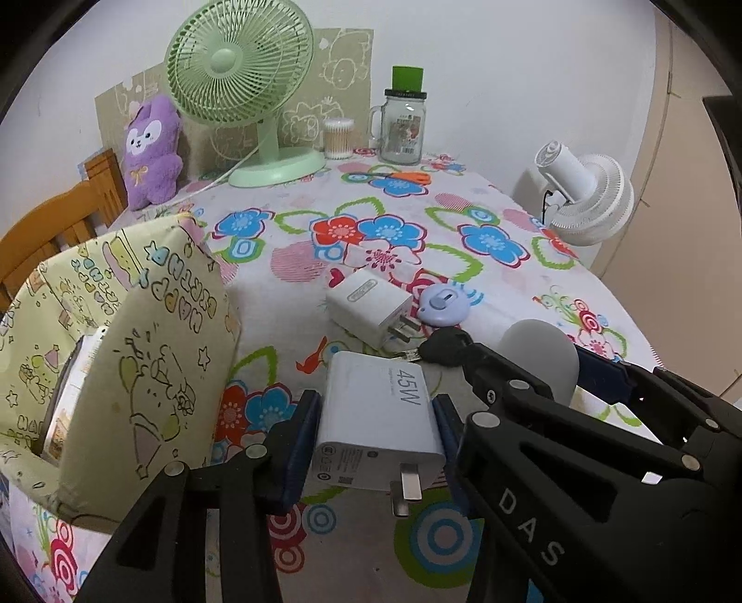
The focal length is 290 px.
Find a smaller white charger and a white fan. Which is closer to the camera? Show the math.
Smaller white charger: pixel (369, 309), depth ≈ 17.8 cm
White fan: pixel (585, 195), depth ≈ 50.8 cm
Depths: 17.8 < 50.8
Closer: smaller white charger
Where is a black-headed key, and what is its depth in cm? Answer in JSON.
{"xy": [441, 350], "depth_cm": 18.3}
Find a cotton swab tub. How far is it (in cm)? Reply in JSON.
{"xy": [337, 138], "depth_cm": 43.5}
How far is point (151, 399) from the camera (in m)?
0.083
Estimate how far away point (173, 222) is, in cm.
12.0
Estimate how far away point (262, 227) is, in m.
0.290
